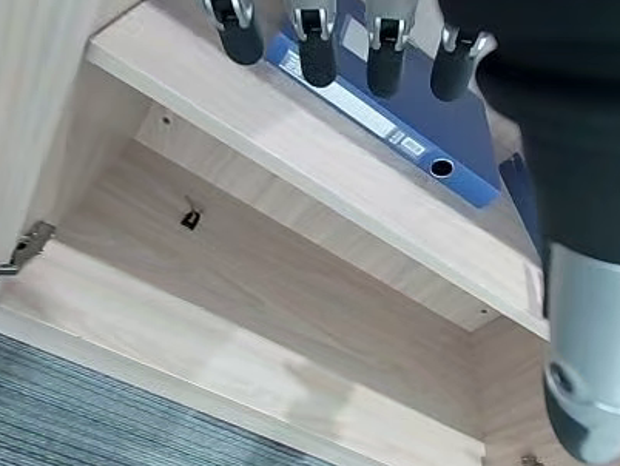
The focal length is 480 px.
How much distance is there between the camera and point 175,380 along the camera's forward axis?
0.634 m

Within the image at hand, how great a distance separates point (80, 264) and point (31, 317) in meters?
0.085

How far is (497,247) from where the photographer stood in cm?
49.7

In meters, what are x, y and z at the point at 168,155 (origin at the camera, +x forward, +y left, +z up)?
(0.802, 0.229, 0.128)

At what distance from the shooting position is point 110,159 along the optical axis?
0.713 meters

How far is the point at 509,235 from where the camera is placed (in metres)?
0.528

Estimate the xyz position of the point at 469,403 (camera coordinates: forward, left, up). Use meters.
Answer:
(0.884, -0.298, -0.317)

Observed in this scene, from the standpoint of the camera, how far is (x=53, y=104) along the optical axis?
366mm

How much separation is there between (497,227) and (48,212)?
0.496m

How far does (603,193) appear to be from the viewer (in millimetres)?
64

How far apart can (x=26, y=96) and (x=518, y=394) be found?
84.0 centimetres

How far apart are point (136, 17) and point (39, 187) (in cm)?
18.2

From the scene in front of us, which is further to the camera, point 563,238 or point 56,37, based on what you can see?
point 56,37

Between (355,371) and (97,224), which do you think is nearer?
(97,224)

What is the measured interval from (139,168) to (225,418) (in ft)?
1.285

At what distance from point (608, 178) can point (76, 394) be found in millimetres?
669

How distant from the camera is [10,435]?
560 millimetres

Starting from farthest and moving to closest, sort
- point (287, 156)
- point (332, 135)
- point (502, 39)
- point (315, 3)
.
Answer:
point (332, 135)
point (287, 156)
point (315, 3)
point (502, 39)

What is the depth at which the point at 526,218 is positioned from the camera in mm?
570

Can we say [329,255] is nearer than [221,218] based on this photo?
No

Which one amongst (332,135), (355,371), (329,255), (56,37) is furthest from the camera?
(329,255)

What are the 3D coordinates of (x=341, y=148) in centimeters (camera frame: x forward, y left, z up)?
(43.5, -2.9, 7.7)

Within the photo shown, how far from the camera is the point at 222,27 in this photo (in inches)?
5.70
